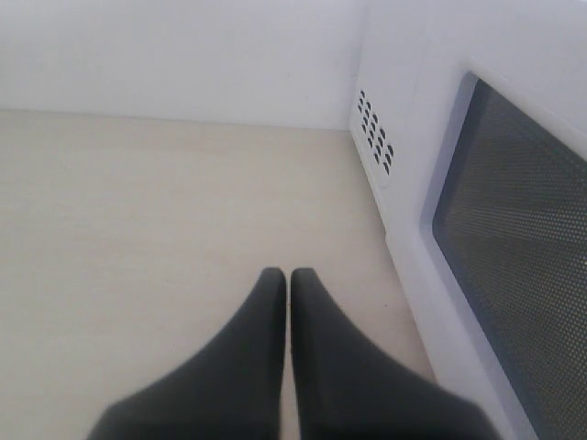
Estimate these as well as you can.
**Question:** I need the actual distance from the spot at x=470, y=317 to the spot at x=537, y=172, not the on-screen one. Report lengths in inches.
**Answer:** About 4.1 inches.

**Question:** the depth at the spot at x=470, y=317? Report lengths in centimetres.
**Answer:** About 28.4 centimetres.

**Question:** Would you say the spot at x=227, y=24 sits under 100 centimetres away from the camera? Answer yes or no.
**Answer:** Yes.

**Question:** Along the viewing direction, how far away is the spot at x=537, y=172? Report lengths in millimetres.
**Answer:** About 228 millimetres.

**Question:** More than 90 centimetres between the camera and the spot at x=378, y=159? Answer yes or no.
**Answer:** No.

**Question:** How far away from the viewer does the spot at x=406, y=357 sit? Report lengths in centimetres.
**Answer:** About 34.3 centimetres.

